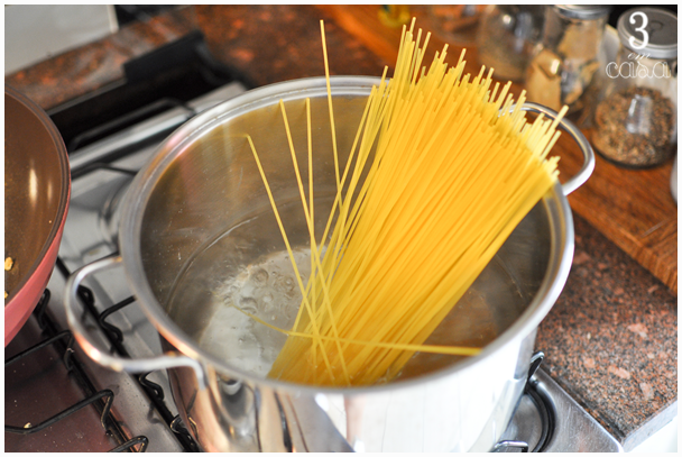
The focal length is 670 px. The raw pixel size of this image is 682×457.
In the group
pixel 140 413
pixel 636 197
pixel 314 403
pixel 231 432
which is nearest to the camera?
pixel 314 403

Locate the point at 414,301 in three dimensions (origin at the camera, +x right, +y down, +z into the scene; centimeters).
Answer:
(6, 6, 53)

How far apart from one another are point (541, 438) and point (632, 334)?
0.17 m

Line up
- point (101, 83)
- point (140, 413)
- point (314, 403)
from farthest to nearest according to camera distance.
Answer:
point (101, 83) > point (140, 413) > point (314, 403)

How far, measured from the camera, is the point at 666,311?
2.38ft

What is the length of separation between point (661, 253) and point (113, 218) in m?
0.63

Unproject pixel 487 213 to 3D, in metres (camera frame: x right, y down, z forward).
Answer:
(0.11, -0.01, 0.52)

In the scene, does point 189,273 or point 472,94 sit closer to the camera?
point 472,94

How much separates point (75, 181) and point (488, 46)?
57cm

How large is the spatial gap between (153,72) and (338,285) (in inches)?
22.4

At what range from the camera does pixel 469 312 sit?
2.04 ft

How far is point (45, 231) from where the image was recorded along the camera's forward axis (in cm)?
67

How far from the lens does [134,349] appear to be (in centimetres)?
69

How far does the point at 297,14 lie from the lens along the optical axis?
1093 mm

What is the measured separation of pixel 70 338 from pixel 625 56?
26.8 inches

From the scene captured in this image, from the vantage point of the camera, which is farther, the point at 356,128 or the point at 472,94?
the point at 356,128

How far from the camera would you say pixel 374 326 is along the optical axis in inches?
21.3

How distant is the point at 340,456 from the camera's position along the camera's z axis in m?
0.48

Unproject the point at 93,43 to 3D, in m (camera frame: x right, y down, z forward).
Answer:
(-0.37, -0.27, 0.99)

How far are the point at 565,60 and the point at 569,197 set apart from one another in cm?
17

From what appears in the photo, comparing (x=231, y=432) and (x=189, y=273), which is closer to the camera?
(x=231, y=432)

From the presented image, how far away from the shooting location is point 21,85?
944 millimetres

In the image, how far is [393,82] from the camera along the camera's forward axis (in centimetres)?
57
